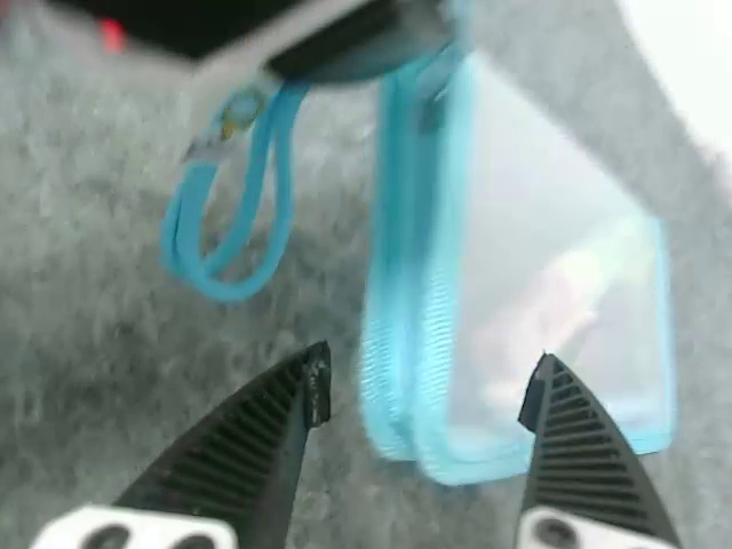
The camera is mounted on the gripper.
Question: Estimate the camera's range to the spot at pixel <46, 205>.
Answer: 0.176 m

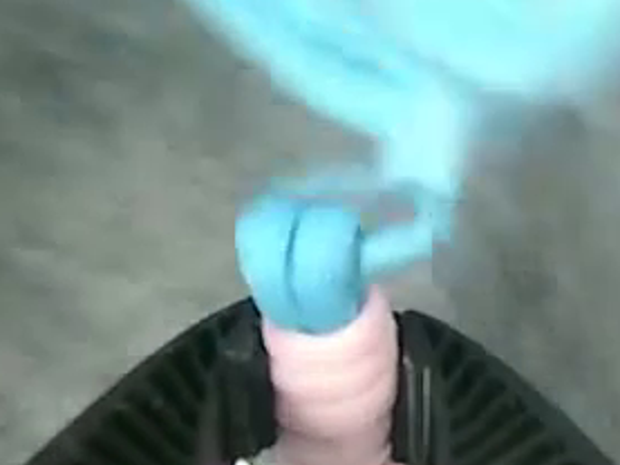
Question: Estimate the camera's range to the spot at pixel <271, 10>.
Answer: 0.188 m

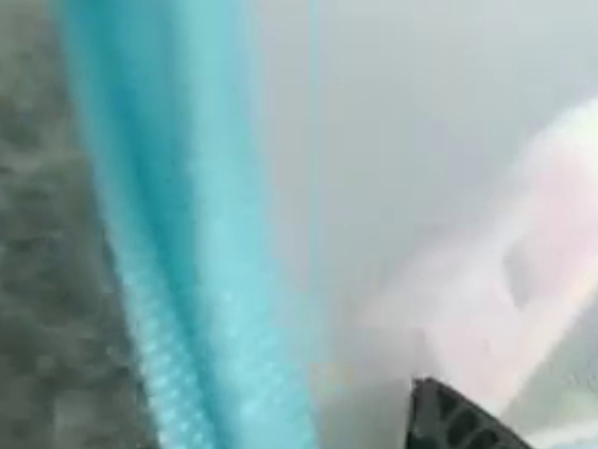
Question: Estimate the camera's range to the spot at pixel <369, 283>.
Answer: 0.188 m

